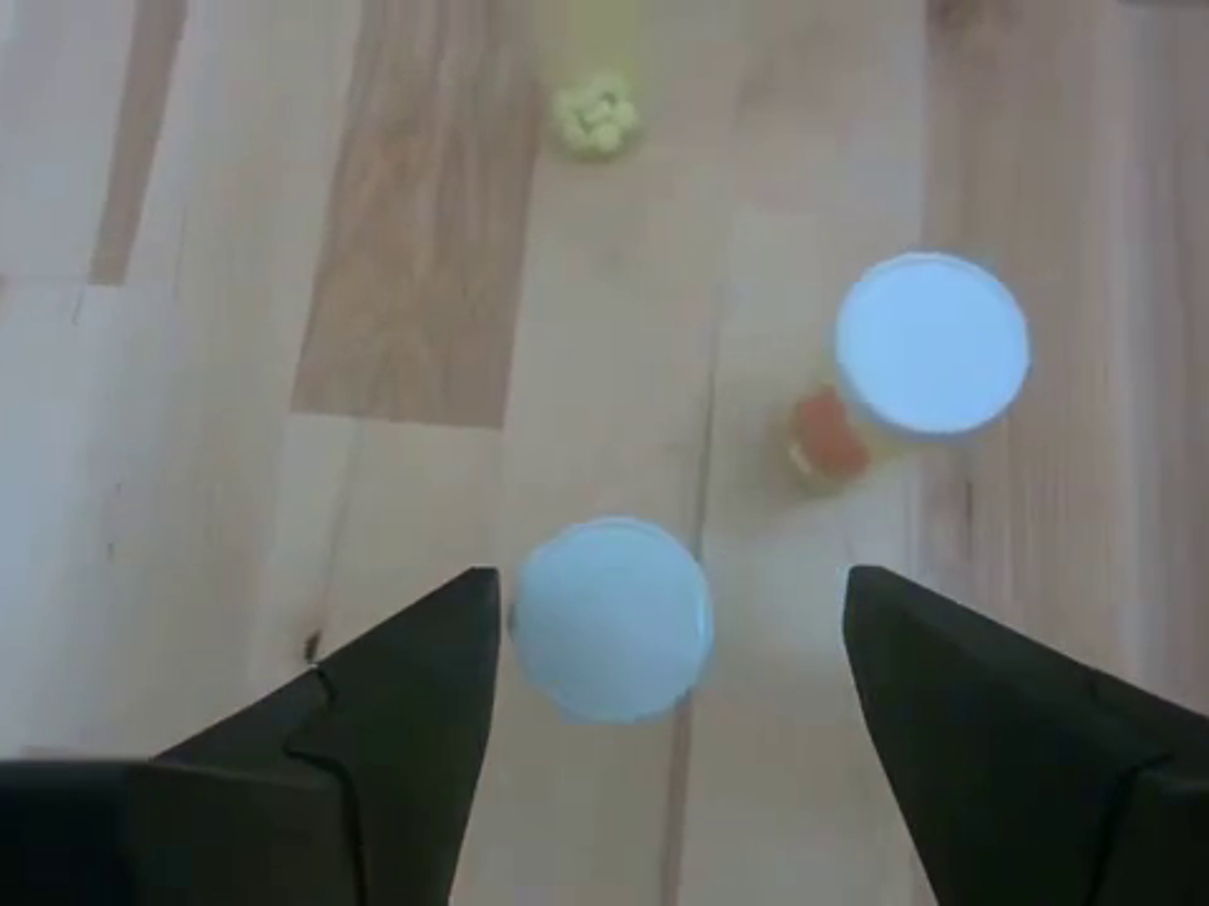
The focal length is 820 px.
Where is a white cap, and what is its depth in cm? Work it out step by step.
Location: (613, 600)
Edges: (612, 519), (612, 721)
Span in pixels = 721 - 519 = 202 px
Physical span ~ 2.6 cm
Depth = focal length * physical span / span in pixels = 820 * 2.6 / 202 = 10.6 cm
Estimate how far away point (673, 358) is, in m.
0.179
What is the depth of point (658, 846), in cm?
15.8
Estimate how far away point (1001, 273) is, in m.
0.180
